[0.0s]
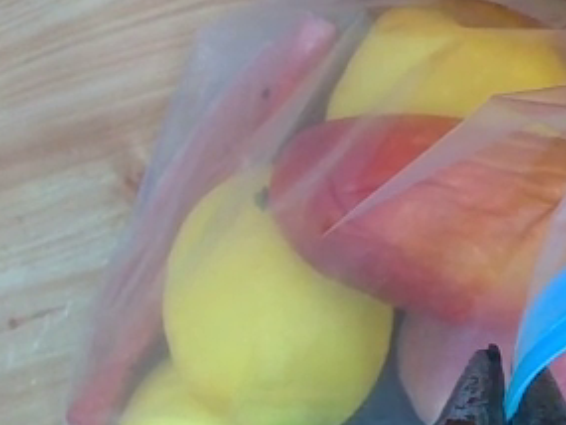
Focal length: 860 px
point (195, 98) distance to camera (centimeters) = 35.0
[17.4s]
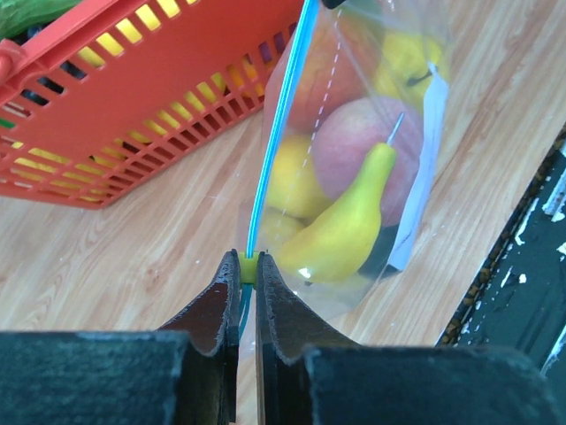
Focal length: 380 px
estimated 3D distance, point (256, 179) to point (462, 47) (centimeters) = 25.0
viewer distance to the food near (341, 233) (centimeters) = 20.1
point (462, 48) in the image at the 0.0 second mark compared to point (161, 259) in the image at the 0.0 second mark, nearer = point (462, 48) in the image at the 0.0 second mark
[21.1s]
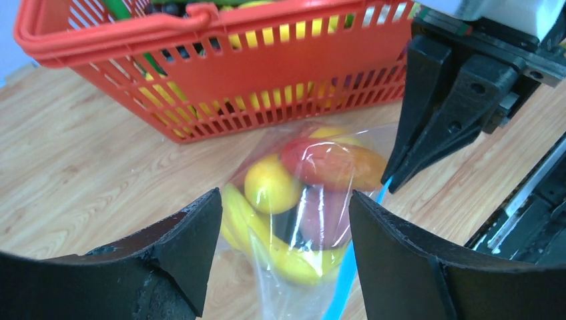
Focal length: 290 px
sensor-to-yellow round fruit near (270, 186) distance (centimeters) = 30.3
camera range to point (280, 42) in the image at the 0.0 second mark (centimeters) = 34.3
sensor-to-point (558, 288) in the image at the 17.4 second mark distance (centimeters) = 33.4
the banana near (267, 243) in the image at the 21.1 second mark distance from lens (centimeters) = 30.2
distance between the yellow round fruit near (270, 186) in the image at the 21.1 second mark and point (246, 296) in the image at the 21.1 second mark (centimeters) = 16.0
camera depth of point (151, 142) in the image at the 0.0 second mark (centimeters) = 35.2
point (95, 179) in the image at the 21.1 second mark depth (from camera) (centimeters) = 43.5
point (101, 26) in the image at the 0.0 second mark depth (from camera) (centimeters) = 35.9
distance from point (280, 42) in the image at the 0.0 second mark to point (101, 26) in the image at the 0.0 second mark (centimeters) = 6.8
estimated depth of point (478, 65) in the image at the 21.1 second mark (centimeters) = 14.5
